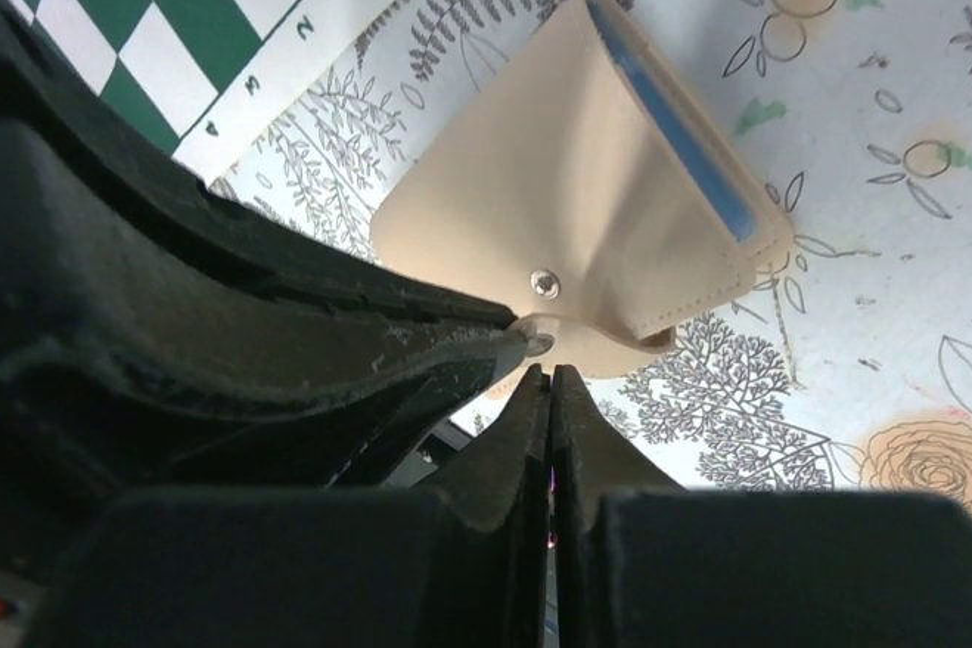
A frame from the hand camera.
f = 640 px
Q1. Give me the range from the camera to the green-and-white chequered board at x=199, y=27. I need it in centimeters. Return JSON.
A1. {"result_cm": 21.3}

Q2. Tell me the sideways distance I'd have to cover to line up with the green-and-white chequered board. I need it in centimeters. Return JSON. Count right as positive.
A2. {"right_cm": -11.9}

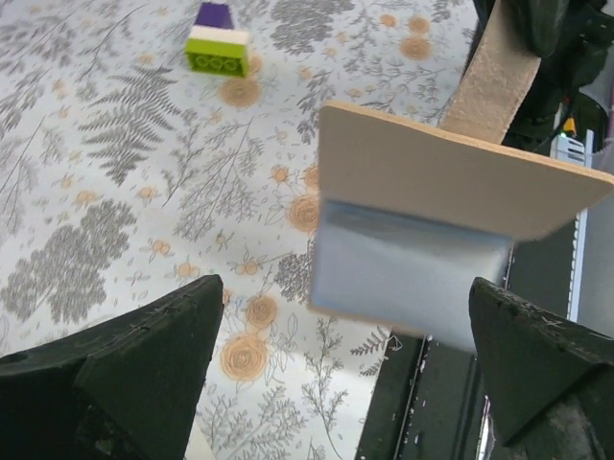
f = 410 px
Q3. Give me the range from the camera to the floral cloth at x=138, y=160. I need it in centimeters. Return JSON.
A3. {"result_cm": 42.2}

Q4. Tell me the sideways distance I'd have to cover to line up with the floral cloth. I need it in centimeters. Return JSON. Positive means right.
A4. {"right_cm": -21.4}

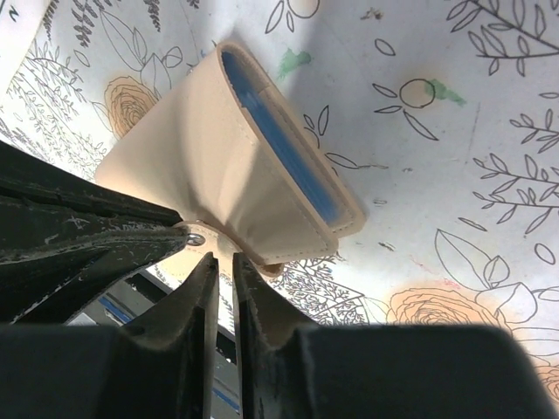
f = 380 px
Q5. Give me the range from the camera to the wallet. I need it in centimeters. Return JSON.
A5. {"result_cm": 12.7}

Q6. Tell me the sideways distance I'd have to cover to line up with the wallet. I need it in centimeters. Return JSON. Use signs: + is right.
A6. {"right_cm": -0.3}

